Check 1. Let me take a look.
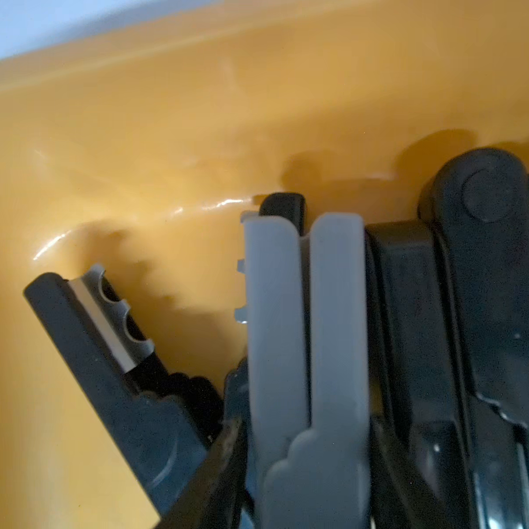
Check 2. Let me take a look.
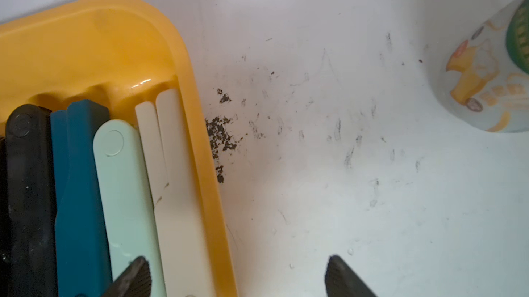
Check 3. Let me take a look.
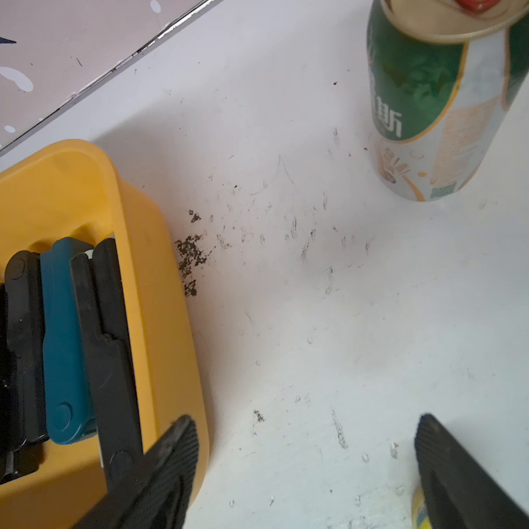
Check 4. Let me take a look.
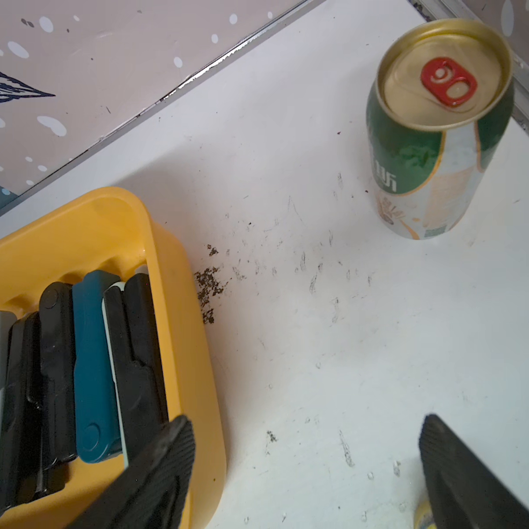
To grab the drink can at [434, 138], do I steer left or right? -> Right for the drink can at [434, 138].
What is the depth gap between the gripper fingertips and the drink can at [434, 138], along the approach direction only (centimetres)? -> The drink can at [434, 138]: 7.0 centimeters.
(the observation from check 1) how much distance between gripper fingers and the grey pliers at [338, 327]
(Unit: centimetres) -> The grey pliers at [338, 327] are 3.6 centimeters away.
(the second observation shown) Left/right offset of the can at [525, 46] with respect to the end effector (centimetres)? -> About 12.7 centimeters to the right, I think.
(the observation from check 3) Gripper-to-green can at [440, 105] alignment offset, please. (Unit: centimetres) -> 5.0 centimeters to the right and 8.7 centimeters up in the gripper's own frame.
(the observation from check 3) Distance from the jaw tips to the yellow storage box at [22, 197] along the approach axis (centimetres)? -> Roughly 14.7 centimeters.
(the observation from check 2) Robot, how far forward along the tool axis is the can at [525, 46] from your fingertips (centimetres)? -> 5.1 centimeters ahead.
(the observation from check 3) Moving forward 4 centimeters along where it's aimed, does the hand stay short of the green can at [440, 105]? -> Yep
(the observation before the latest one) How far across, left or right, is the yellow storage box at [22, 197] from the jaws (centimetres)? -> Close to 20.8 centimeters to the left.
